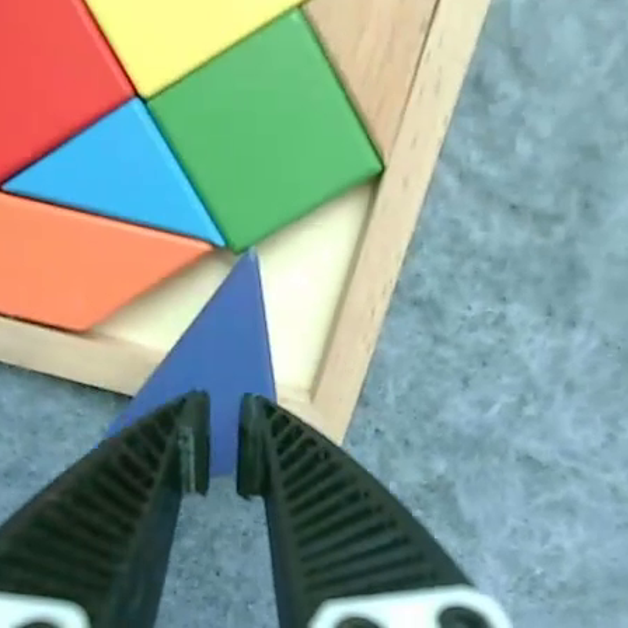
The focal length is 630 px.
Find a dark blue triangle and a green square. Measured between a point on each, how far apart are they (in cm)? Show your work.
Dark blue triangle: at (230, 316), depth: about 13.4 cm
Green square: at (265, 133), depth: about 12.7 cm
Offset across the image: about 3.8 cm
Depth offset = 13.4 - 12.7 = 0.7 cm
Distance = sqrt(offset across the image^2 + depth offset^2) = sqrt(3.8^2 + 0.7^2) = 3.9 cm
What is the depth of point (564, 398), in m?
0.15
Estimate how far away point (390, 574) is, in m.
0.08
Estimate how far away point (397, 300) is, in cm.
14.4
